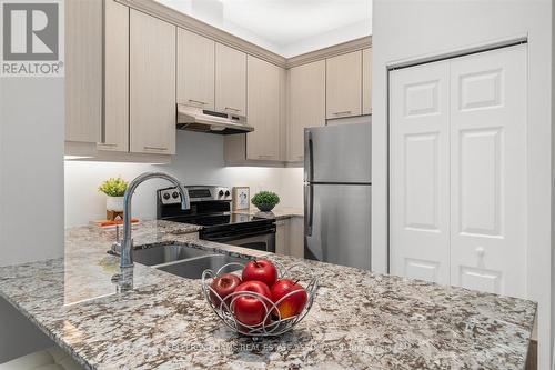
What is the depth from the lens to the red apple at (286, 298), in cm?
76.3
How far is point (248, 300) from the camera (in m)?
0.73
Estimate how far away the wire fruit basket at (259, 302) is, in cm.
76.8
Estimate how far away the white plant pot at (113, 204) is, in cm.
271.3
